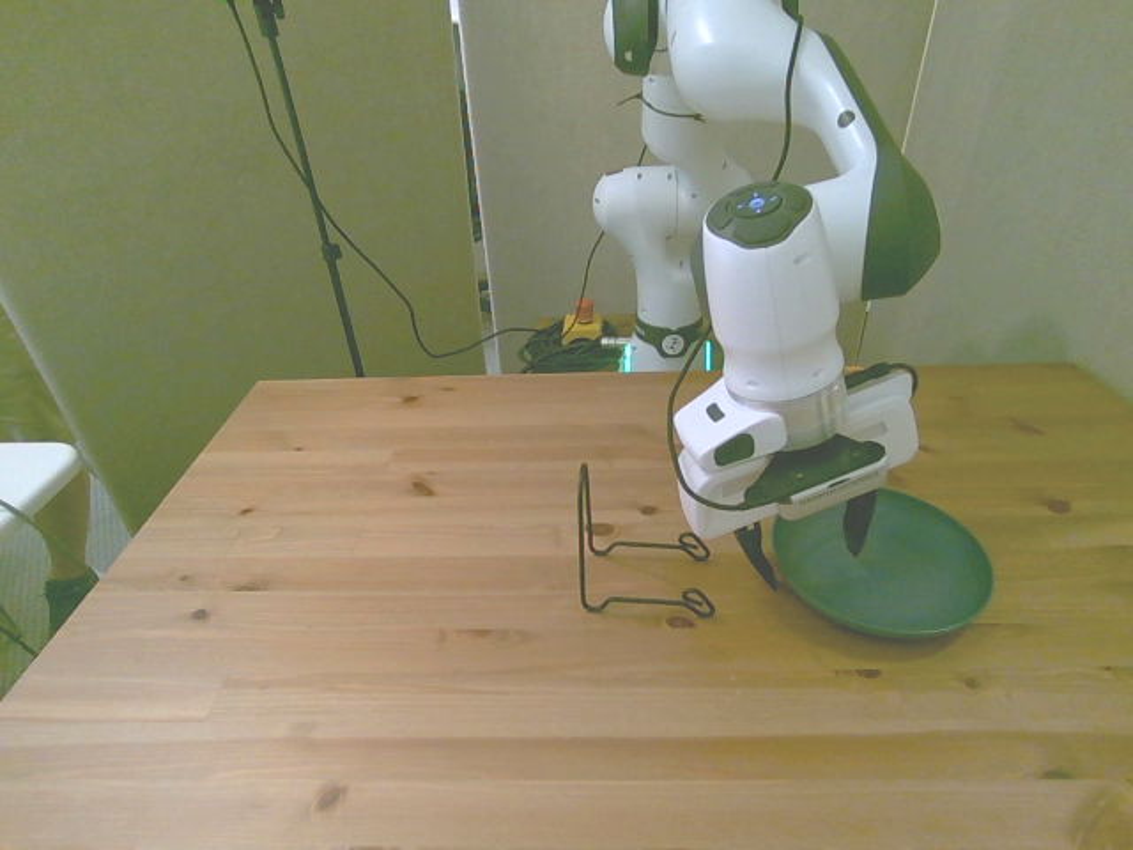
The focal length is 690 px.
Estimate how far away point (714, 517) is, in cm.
55.7
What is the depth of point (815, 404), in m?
0.486
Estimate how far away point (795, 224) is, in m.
0.428
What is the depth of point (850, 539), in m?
0.630
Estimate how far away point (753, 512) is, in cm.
56.2
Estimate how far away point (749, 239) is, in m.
0.432
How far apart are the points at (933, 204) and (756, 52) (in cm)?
21.0
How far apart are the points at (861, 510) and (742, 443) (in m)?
0.168
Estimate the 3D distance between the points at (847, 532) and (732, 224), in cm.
33.3
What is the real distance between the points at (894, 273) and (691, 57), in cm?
27.5
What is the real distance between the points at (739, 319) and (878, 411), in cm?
15.9
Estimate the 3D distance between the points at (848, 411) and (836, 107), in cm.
24.6
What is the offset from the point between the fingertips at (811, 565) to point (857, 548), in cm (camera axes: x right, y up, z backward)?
3.6, 1.9, 1.5
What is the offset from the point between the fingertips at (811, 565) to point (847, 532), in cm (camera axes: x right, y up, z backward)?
3.1, 3.2, 0.4
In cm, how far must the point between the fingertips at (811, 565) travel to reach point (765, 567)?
5.7
